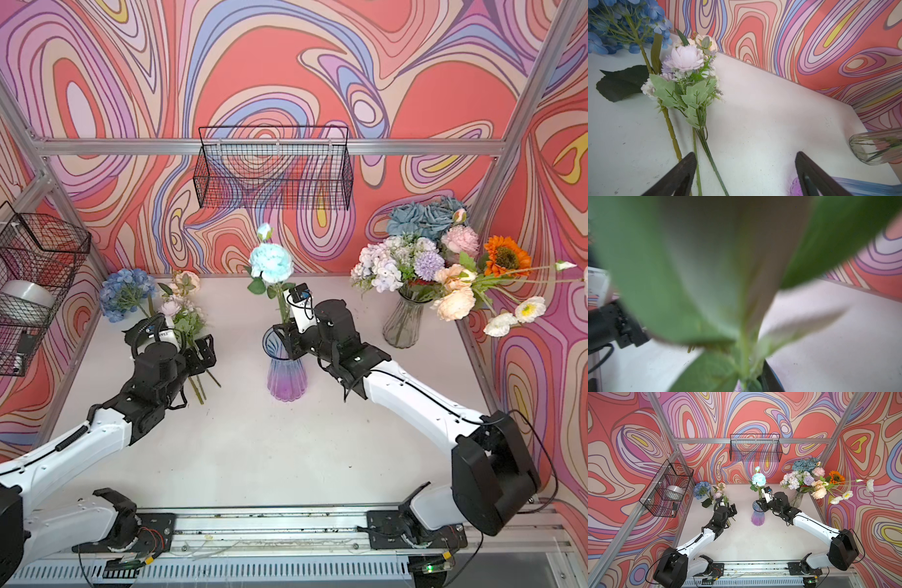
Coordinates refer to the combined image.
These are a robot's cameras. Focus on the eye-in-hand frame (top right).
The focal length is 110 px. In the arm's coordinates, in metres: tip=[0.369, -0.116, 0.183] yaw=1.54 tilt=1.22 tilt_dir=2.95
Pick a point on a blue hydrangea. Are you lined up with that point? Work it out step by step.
Blue hydrangea: pixel (621, 20)
Going straight down, the gripper lands at: (709, 182)
Error right in the picture ≈ -0.269 m
Error up in the picture ≈ 0.269 m
Picture right, in the arm's axes = (cos(yaw), sin(yaw)) = (cos(1.54), sin(1.54)) = (0.031, 1.000)
Picture up, in the arm's axes = (-sin(yaw), cos(yaw)) = (-1.000, 0.031)
Move = error right × picture right + error up × picture up = -0.269 × (0.031, 1.000) + 0.269 × (-1.000, 0.031) = (-0.277, -0.261) m
Target = tip + move = (0.369, -0.116) + (-0.277, -0.261) = (0.092, -0.377) m
Length of the move = √((-0.277)² + (-0.261)²) = 0.381 m
Lined up (within 0.02 m)? 0.381 ≥ 0.02, so no
